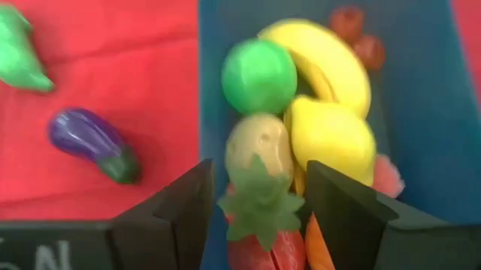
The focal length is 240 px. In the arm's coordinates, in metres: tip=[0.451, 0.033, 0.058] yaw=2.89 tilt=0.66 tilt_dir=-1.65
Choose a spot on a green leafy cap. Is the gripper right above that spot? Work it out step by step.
Green leafy cap: at (262, 224)
Going straight down, the gripper lands at: (263, 176)
Offset right in the image ≈ -0.001 m
Offset up in the image ≈ -0.022 m
Image right, in the arm's axes = (cos(yaw), sin(yaw)) = (cos(2.89), sin(2.89)) = (-0.969, 0.249)
Image up, in the arm's axes = (-sin(yaw), cos(yaw)) = (-0.249, -0.969)
Move = offset right × image right + offset up × image up = -0.001 × (-0.969, 0.249) + (-0.022) × (-0.249, -0.969) = (0.006, 0.021) m
Goal = tip + move = (0.451, 0.033) + (0.006, 0.021) = (0.457, 0.054) m
Length of the move = √(0.006² + 0.021²) = 0.022 m
Lined up (within 0.02 m)? 0.022 ≥ 0.02, so no
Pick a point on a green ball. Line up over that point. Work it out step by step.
Green ball: at (258, 76)
Going straight down, the gripper lands at: (263, 176)
Offset right in the image ≈ -0.002 m
Offset up in the image ≈ 0.059 m
Image right, in the arm's axes = (cos(yaw), sin(yaw)) = (cos(2.89), sin(2.89)) = (-0.969, 0.249)
Image up, in the arm's axes = (-sin(yaw), cos(yaw)) = (-0.249, -0.969)
Move = offset right × image right + offset up × image up = -0.002 × (-0.969, 0.249) + 0.059 × (-0.249, -0.969) = (-0.013, -0.058) m
Goal = tip + move = (0.451, 0.033) + (-0.013, -0.058) = (0.438, -0.025) m
Length of the move = √((-0.013)² + (-0.058)²) = 0.059 m
Lined up to begin with (within 0.02 m)? 0.059 ≥ 0.02, so no
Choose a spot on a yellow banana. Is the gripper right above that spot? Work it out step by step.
Yellow banana: at (330, 61)
Going straight down, the gripper lands at: (263, 176)
Offset right in the image ≈ 0.043 m
Offset up in the image ≈ 0.074 m
Image right, in the arm's axes = (cos(yaw), sin(yaw)) = (cos(2.89), sin(2.89)) = (-0.969, 0.249)
Image up, in the arm's axes = (-sin(yaw), cos(yaw)) = (-0.249, -0.969)
Move = offset right × image right + offset up × image up = 0.043 × (-0.969, 0.249) + 0.074 × (-0.249, -0.969) = (-0.060, -0.061) m
Goal = tip + move = (0.451, 0.033) + (-0.060, -0.061) = (0.391, -0.028) m
Length of the move = √((-0.060)² + (-0.061)²) = 0.086 m
Lined up (within 0.02 m)? 0.086 ≥ 0.02, so no
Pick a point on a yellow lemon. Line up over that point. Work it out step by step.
Yellow lemon: at (330, 135)
Going straight down, the gripper lands at: (263, 176)
Offset right in the image ≈ 0.036 m
Offset up in the image ≈ 0.023 m
Image right, in the arm's axes = (cos(yaw), sin(yaw)) = (cos(2.89), sin(2.89)) = (-0.969, 0.249)
Image up, in the arm's axes = (-sin(yaw), cos(yaw)) = (-0.249, -0.969)
Move = offset right × image right + offset up × image up = 0.036 × (-0.969, 0.249) + 0.023 × (-0.249, -0.969) = (-0.041, -0.013) m
Goal = tip + move = (0.451, 0.033) + (-0.041, -0.013) = (0.410, 0.020) m
Length of the move = √((-0.041)² + (-0.013)²) = 0.043 m
Lined up to begin with (within 0.02 m)? 0.043 ≥ 0.02, so no
